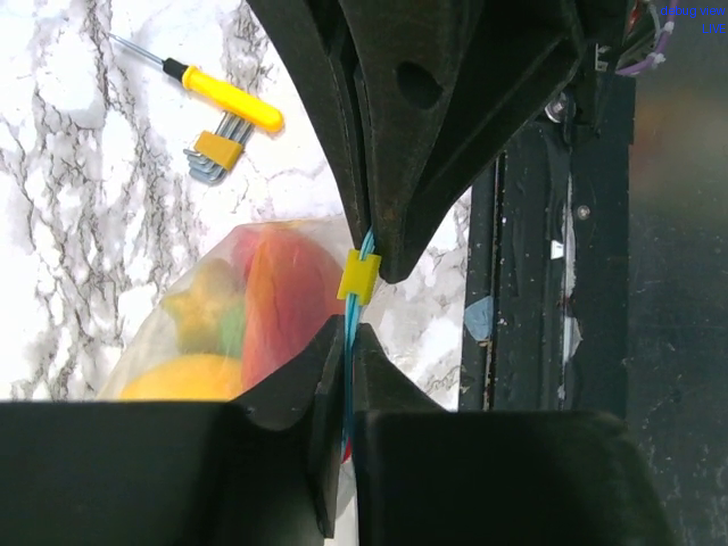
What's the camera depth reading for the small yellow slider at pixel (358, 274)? roughly 0.123 m
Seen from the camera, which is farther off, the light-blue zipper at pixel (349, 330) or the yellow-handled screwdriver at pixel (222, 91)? the yellow-handled screwdriver
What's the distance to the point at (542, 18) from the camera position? roughly 0.089 m
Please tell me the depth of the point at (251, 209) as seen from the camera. roughly 0.357 m
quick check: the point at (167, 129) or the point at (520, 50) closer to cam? the point at (520, 50)
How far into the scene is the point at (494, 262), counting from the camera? roughly 0.392 m
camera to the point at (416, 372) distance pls roughly 0.367 m
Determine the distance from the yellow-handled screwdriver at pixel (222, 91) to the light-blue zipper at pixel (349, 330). roughly 0.293 m
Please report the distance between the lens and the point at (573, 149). roughly 0.403 m
